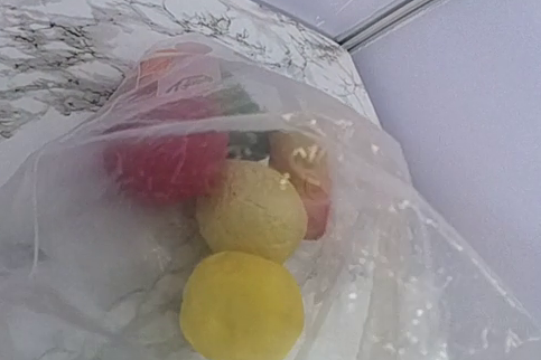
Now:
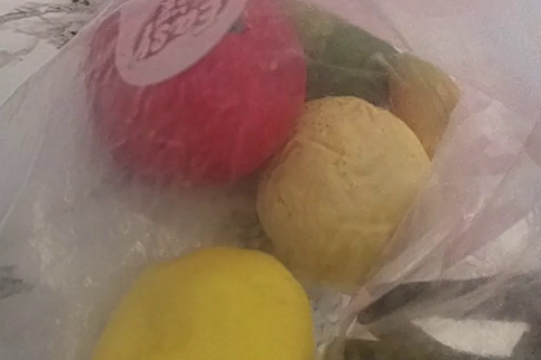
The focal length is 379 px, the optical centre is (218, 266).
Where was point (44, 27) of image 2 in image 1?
[52, 98]
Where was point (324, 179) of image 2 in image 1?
[218, 198]
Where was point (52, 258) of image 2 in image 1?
[62, 241]
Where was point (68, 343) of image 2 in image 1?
[71, 292]
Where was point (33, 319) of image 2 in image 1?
[50, 276]
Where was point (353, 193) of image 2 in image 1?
[234, 205]
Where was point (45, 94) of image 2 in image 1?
[55, 143]
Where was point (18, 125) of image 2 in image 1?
[40, 161]
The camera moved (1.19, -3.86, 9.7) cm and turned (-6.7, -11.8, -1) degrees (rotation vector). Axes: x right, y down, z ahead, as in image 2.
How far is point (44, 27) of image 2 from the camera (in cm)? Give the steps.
In image 1: (52, 98)
Lens distortion: too large to triangulate
Depth by eye ≈ 13.1 cm
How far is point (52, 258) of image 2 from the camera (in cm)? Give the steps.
In image 1: (62, 241)
Lens distortion: too large to triangulate
Depth by eye ≈ 12.6 cm
